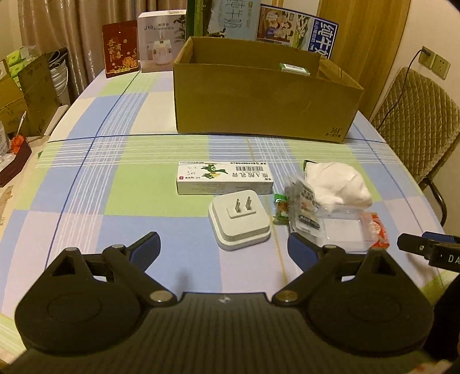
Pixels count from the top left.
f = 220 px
For the white square plug adapter versus the white humidifier carton at (161, 40) in the camera frame, the vertical direction is down.
If the robot picked up the white humidifier carton at (161, 40), it would carry it to the white square plug adapter by moving it to the right in the frame.
The depth of the white humidifier carton at (161, 40) relative to the white square plug adapter, from the camera's perspective: farther.
